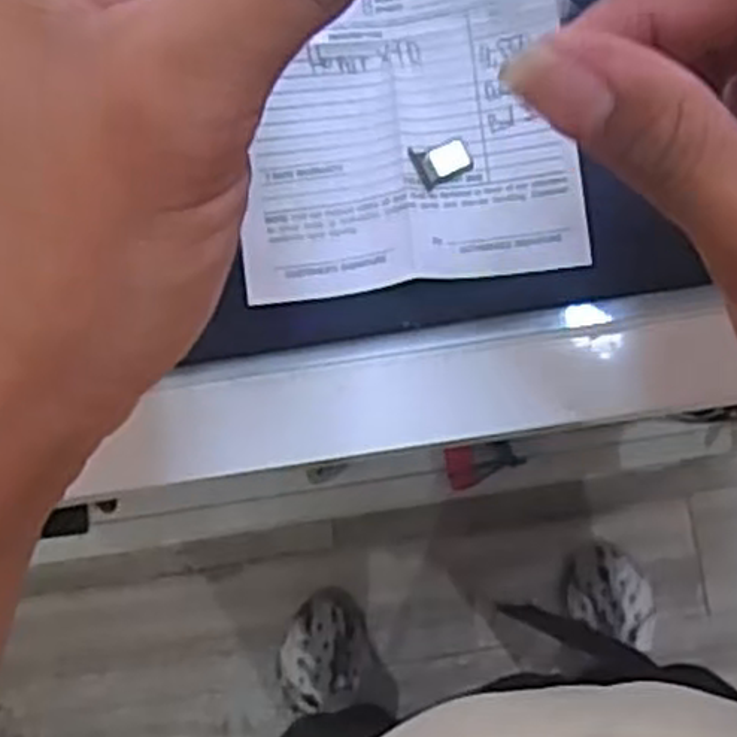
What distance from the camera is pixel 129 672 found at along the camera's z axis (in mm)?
1374

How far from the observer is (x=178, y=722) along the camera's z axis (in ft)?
4.463

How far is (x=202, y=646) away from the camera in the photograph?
137.0 cm

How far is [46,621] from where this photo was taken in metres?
1.371

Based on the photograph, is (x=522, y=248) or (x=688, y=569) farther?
(x=688, y=569)

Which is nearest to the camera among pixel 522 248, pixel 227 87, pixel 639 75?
pixel 227 87

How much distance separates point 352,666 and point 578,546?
0.320 m

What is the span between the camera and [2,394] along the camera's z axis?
0.562 feet

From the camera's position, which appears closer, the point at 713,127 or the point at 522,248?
the point at 713,127

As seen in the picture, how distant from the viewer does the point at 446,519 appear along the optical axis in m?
1.335

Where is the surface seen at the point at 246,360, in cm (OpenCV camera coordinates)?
(-3.6, -0.2, 31.2)

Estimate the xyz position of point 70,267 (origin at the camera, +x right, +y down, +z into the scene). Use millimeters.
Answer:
(-46, -16, 164)

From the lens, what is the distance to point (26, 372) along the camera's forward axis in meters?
0.169

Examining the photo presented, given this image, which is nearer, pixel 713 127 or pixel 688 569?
pixel 713 127

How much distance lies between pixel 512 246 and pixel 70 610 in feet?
3.924

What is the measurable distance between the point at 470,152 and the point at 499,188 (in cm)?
1.4

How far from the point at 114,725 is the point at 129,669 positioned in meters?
0.071

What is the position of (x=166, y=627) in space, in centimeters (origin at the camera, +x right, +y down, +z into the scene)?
(-25.9, 33.2, 137.3)

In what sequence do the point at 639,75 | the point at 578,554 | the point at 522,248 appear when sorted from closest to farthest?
1. the point at 639,75
2. the point at 522,248
3. the point at 578,554

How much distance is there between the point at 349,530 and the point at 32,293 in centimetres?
119.9

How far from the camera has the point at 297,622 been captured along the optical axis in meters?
1.312

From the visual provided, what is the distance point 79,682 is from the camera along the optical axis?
1.370 metres

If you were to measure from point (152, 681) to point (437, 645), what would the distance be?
370mm
